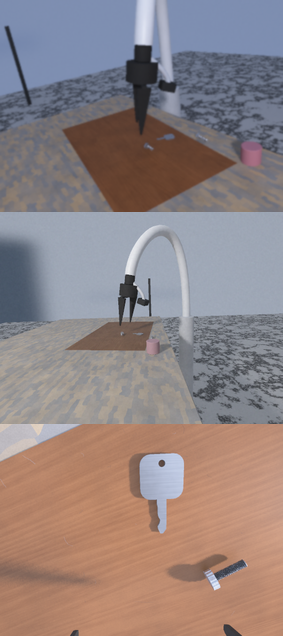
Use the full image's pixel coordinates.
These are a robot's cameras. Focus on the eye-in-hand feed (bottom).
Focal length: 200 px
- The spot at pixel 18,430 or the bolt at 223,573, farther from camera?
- the bolt at 223,573
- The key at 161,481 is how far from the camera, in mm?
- 121 mm
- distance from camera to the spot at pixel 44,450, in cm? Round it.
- 11 cm
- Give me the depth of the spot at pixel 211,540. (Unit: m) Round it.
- 0.14 m
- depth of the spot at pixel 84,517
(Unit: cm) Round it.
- 13 cm
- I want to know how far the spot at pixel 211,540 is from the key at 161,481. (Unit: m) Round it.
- 0.05 m
